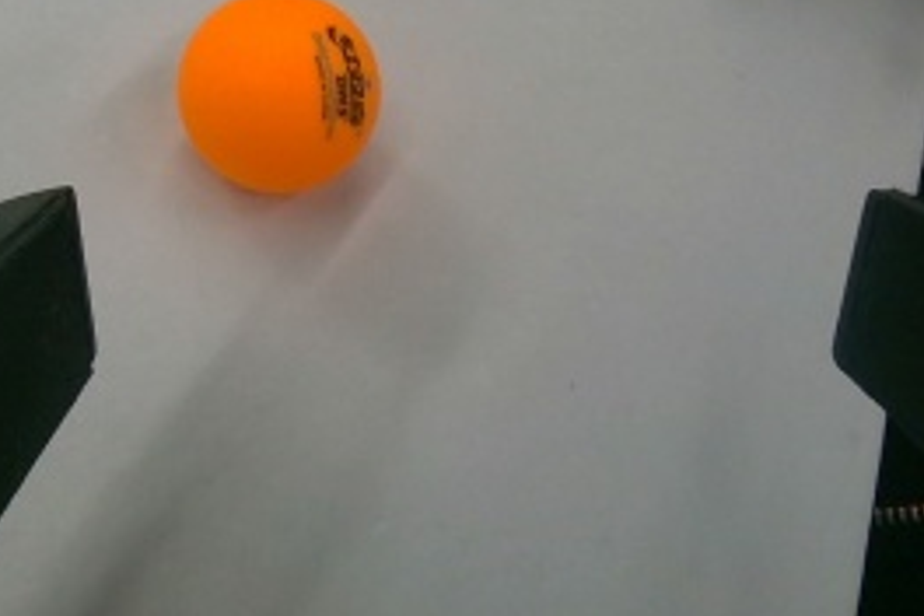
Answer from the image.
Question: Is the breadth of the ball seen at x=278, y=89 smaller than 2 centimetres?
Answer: No

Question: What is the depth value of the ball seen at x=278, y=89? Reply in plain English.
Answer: Looking through the camera, the ball seen at x=278, y=89 is about 0.136 metres away.

